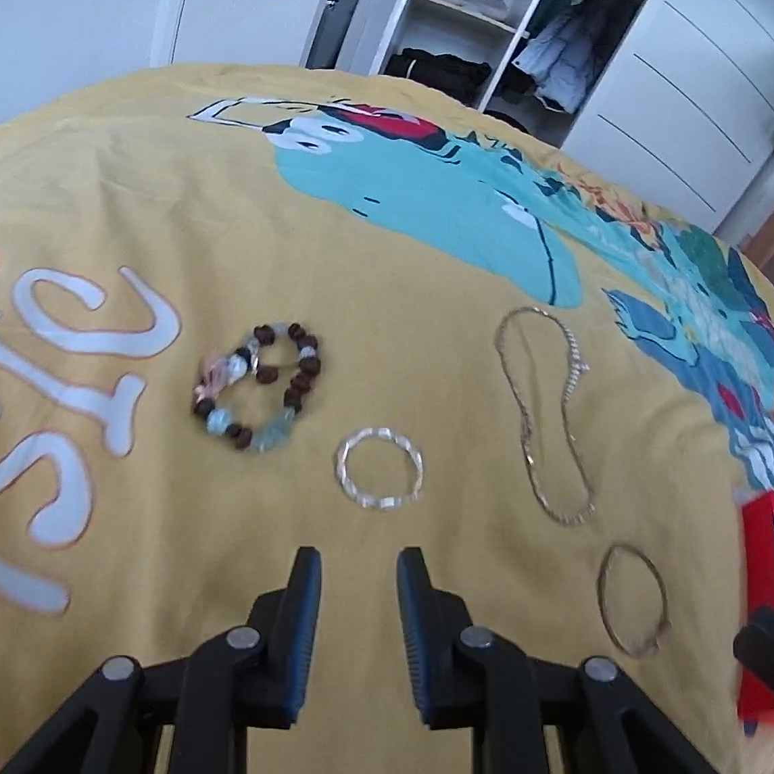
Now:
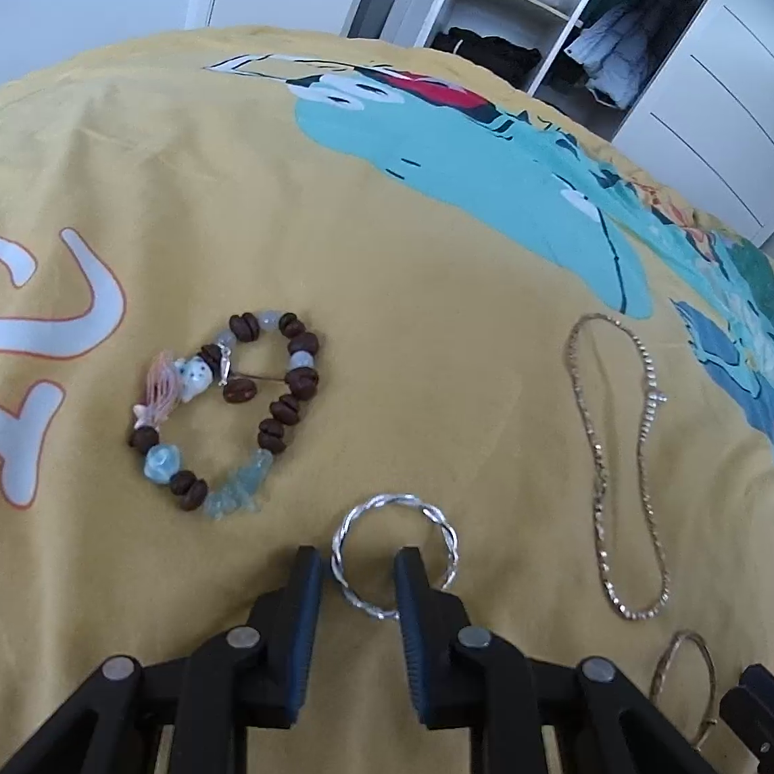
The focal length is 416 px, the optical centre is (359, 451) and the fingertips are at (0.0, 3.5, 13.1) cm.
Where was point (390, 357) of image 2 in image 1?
[366, 347]
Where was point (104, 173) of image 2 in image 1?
[136, 220]
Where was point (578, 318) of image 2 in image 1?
[508, 312]
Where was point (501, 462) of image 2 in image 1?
[448, 410]
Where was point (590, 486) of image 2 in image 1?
[518, 427]
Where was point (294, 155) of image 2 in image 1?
[280, 200]
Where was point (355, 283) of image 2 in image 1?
[337, 299]
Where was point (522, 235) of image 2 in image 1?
[463, 252]
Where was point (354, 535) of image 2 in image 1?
[353, 458]
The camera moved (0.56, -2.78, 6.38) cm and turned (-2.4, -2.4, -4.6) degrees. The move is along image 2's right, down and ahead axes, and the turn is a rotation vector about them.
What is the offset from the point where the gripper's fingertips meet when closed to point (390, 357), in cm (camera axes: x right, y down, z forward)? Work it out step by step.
Match in image 1: (366, 347)
Lens distortion: small
Without the rotation = (366, 347) rotated by (2.4, 2.4, 4.6) degrees = (393, 330)
Disparity in y = 330 − 357 = -27 px
Pixels from centre = 330 − 451 = -121 px
Depth = (focal length × move down − pixels from centre × move ahead) ÷ disparity = (416 × (-2.78) − (-121) × 6.38) ÷ (-27) = (-1156.48 − (-771.98)) ÷ (-27) = -384.5 ÷ (-27) = 14.2 cm
Right of the camera = (x − centre x) × depth ÷ focal length = (390 − 359) × 14.2 ÷ 416 = 1.1 cm
Down from the camera = (y − centre y) × depth ÷ focal length = (357 − 451) × 14.2 ÷ 416 = -3.2 cm
From the fingertips = (right, down, depth) − fingertips = (1.1, -3.2, 14.2) − (0.0, 3.5, 13.1) = (1.1, -6.7, 1.1) cm
Between the fingers? no
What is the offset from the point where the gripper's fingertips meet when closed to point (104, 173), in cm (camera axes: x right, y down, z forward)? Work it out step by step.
Match in image 1: (136, 220)
Lens distortion: too large to triangulate
Estimated depth ≈ 14.1 cm
Right of the camera ≈ -12.5 cm
Down from the camera ≈ -13.7 cm
From the fingertips = (right, down, depth) − fingertips = (-12.5, -13.7, 14.1) − (0.0, 3.5, 13.1) = (-12.5, -17.2, 1.0) cm
Between the fingers? no
